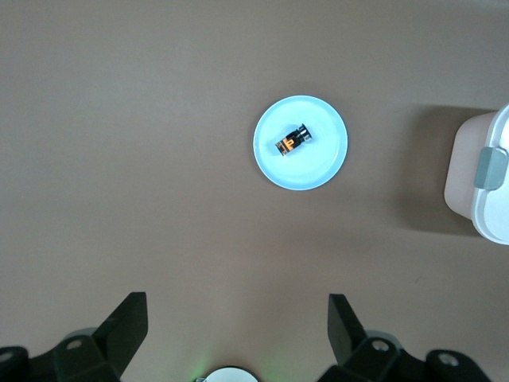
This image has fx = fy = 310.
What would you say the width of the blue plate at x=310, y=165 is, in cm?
18.3 cm
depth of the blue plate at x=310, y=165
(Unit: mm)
625 mm
